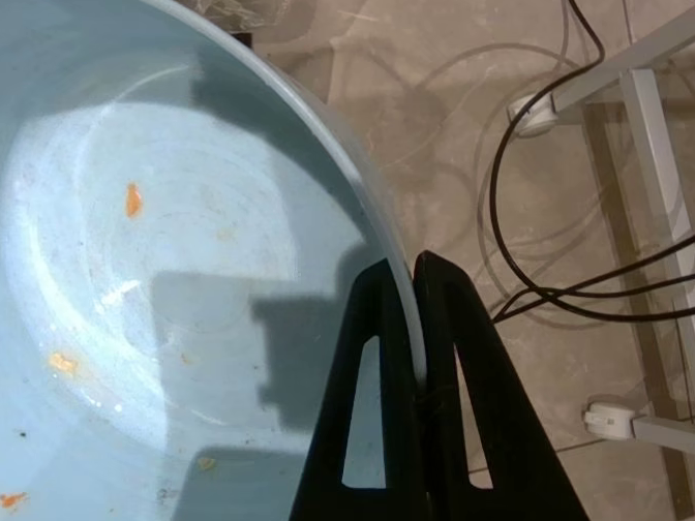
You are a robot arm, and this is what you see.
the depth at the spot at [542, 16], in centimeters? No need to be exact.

74 cm.

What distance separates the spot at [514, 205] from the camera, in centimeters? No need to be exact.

72 cm.

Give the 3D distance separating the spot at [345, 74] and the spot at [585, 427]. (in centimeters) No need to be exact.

47 cm.

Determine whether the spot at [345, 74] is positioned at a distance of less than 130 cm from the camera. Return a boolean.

True

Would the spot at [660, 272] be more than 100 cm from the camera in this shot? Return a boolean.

False

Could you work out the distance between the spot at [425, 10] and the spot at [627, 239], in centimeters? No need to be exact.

33 cm.

